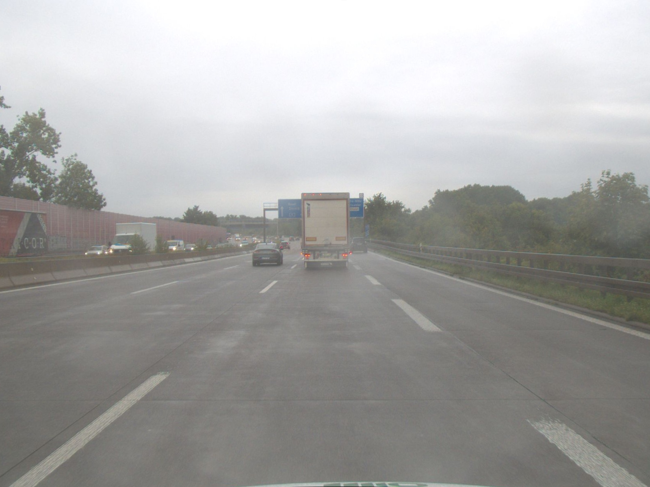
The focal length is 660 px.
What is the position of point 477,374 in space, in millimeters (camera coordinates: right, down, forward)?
(1759, 1443, 7547)

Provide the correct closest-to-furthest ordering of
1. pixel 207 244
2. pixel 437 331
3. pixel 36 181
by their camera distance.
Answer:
pixel 437 331 < pixel 207 244 < pixel 36 181

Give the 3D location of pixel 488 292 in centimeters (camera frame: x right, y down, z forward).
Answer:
(490, 140, 1956)

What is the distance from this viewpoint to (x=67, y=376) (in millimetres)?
7464

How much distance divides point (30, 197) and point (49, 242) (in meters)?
30.5

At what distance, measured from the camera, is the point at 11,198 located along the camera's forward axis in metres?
65.0

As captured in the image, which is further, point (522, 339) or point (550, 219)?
point (550, 219)

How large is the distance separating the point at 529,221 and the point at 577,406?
233 ft

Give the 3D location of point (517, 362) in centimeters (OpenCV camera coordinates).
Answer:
(245, 145, 830)

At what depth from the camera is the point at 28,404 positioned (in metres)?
6.23

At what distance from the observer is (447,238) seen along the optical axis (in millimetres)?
59390

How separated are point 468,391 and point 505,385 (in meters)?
0.58

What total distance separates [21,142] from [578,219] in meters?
71.3

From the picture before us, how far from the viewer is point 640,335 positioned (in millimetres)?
10705

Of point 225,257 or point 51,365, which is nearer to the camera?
point 51,365

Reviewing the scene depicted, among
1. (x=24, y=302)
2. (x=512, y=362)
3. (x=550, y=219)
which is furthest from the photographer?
(x=550, y=219)

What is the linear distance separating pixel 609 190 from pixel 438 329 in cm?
1669

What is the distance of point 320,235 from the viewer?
112ft

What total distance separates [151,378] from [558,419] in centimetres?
435

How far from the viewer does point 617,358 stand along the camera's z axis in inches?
339

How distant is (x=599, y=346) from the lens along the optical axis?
9472 millimetres

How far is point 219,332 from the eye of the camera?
11098 mm

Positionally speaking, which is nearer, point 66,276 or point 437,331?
point 437,331
